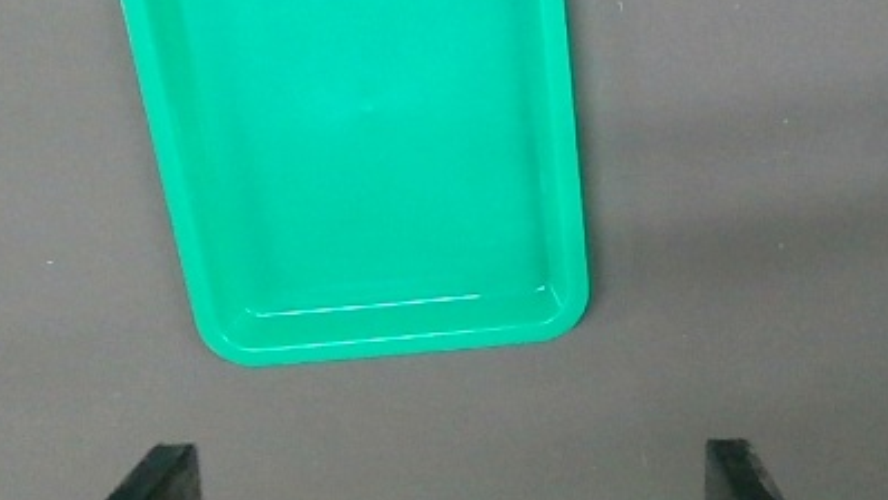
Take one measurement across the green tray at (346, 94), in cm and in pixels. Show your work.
True size ≈ 26.3 cm
Opposite edges: (147, 117), (568, 70)
Size in the image = √((568 − 147)² + (117 − 70)²) = 424 px
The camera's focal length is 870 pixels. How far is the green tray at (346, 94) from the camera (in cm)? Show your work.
Depth = focal length × true size ÷ size in the image = 870 × 26.3 ÷ 424 = 54.0 cm
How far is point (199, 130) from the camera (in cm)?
56.0
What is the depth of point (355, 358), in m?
0.585
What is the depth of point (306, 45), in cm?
55.0
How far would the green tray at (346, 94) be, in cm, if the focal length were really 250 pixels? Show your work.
Depth = focal length × true size ÷ size in the image = 250 × 26.3 ÷ 424 = 15.5 cm
